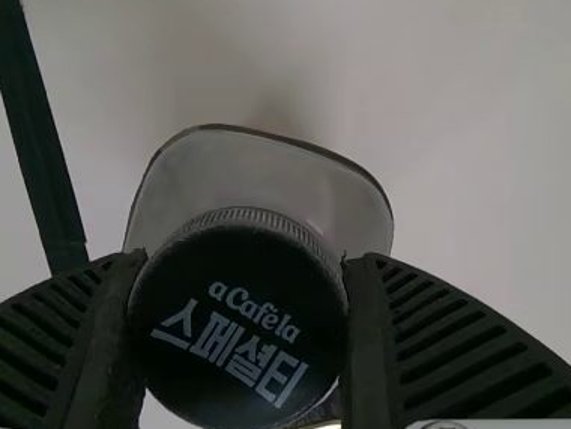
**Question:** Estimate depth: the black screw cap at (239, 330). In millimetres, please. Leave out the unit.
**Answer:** 96

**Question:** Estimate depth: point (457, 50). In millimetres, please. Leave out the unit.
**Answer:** 264

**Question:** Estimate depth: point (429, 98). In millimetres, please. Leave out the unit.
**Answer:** 266

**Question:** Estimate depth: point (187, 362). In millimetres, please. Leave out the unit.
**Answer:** 97

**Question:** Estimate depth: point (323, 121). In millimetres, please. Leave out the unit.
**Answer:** 265

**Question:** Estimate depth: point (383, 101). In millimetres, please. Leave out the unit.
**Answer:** 265

